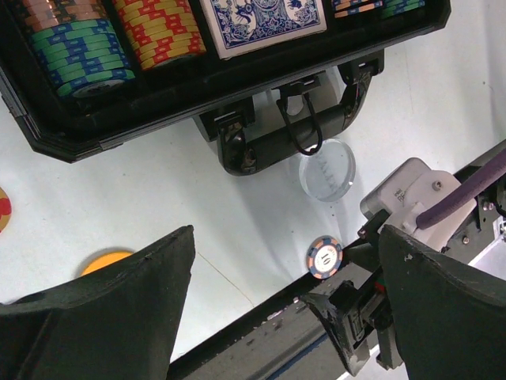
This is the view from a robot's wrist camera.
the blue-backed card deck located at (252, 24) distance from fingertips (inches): 5.9
